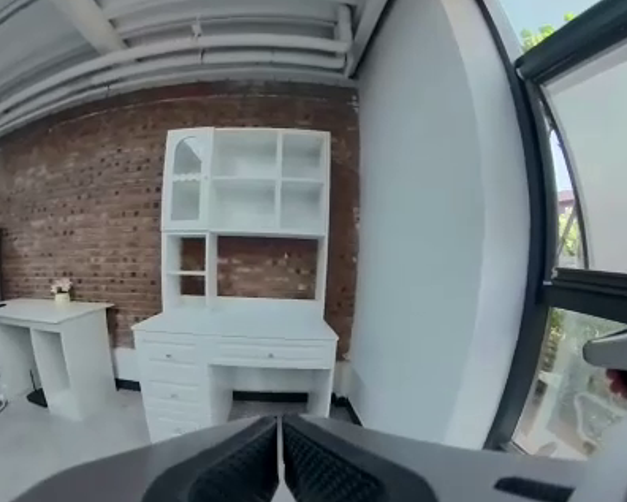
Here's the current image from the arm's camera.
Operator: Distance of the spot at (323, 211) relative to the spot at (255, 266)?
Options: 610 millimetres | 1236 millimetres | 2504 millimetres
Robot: 610 millimetres
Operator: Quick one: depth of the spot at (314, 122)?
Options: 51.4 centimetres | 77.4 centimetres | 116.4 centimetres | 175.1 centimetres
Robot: 175.1 centimetres
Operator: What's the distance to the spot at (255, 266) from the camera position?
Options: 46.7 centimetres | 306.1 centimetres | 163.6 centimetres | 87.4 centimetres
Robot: 163.6 centimetres
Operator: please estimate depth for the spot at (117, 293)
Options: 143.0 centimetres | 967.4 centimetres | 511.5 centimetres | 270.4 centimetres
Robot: 143.0 centimetres
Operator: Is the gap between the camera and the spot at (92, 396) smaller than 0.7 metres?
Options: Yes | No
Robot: No
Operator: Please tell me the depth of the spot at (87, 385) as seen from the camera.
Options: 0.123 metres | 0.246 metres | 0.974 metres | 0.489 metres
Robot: 0.974 metres
